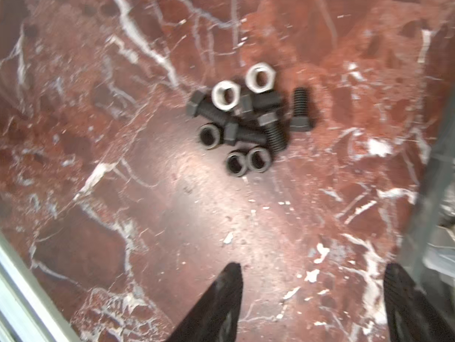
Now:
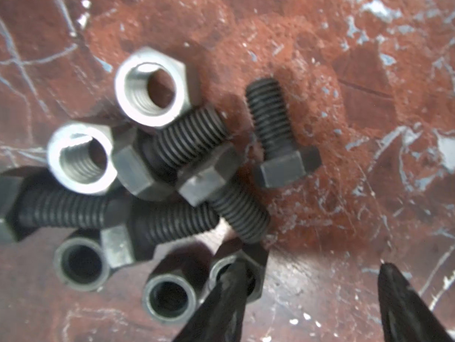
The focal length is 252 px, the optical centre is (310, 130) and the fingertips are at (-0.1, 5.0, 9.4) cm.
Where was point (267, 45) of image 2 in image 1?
[307, 75]
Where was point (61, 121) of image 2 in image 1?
[218, 78]
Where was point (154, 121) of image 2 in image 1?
[256, 90]
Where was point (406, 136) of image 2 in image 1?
[355, 132]
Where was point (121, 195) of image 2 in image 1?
[233, 114]
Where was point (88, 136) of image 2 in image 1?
[228, 87]
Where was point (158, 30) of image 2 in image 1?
[267, 56]
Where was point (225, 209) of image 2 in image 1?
[271, 133]
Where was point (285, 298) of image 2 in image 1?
[280, 189]
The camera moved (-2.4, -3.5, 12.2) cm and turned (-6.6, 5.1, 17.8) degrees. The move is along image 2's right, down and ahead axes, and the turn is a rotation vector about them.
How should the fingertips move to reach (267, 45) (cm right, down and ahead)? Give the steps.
Same point in image 1: (307, 75)
Lens distortion: small
Corrected for the turn = (307, 75) rotated by (6.6, -5.1, -17.8) degrees = (262, 51)
Parallax in y = 51 - 45 = 6 px, too small to triangulate
Depth ≈ 9.5 cm
Right of the camera ≈ -1.6 cm
Down from the camera ≈ -3.0 cm
Offset = (right, down, depth) - fingertips = (-1.6, -3.0, 9.5) - (-0.1, 5.0, 9.4) = (-1.5, -8.0, 0.1) cm
Between the fingers? no
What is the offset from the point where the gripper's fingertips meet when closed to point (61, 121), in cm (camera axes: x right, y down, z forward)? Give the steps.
Same point in image 1: (218, 78)
Lens distortion: small
Corrected for the turn = (218, 78) rotated by (6.6, -5.1, -17.8) degrees = (172, 81)
Parallax in x = 172 - 61 = 111 px
Pixels from centre = 172 - 310 = -138 px
Depth = (focal length · move right - pixels from centre · move ahead) / parallax = (252 · (-2.4) - (-138) · 12.2) / 111 = (-604.8 - (-1683.6)) / 111 = 1078.8 / 111 = 9.7 cm
Right of the camera = (x - centre x) · depth / focal length = (61 - 310) · 9.7 / 252 = -9.6 cm
Down from the camera = (y - centre y) · depth / focal length = (121 - 130) · 9.7 / 252 = -0.3 cm
Offset = (right, down, depth) - fingertips = (-9.6, -0.3, 9.7) - (-0.1, 5.0, 9.4) = (-9.5, -5.3, 0.3) cm
Between the fingers? no
